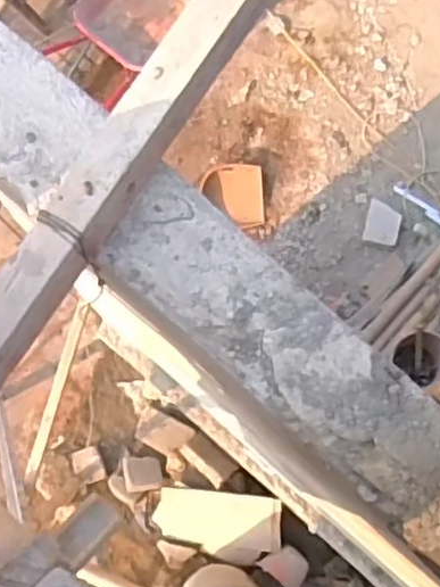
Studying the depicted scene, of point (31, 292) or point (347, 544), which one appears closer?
point (31, 292)

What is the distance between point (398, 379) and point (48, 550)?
35.9cm

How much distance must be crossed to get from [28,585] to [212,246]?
1.178ft

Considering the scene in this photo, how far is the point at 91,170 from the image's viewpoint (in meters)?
0.693

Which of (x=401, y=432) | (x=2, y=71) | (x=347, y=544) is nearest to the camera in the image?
(x=401, y=432)

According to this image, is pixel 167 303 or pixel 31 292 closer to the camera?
pixel 31 292

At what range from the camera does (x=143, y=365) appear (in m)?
2.894

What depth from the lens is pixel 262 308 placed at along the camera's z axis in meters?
0.722

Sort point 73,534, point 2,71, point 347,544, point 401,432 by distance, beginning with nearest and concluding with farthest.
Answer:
point 73,534, point 401,432, point 2,71, point 347,544

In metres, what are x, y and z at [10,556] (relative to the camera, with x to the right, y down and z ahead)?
(-0.169, 0.212, 0.574)

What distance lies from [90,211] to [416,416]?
1.199 feet

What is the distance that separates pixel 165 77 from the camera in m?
0.705

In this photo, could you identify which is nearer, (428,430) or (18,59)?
(428,430)

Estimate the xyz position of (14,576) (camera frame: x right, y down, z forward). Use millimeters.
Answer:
(-159, 219, 549)

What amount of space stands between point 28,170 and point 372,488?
471 mm

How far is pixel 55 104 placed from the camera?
768mm

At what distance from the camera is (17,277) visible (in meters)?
0.671

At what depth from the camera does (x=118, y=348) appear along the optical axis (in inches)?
116.03

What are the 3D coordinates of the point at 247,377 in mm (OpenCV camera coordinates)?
(28, 85, 735)

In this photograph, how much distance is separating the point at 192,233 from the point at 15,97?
23.2 cm

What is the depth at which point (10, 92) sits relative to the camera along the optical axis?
30.14 inches

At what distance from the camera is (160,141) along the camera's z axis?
723 mm

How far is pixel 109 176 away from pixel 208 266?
0.130m
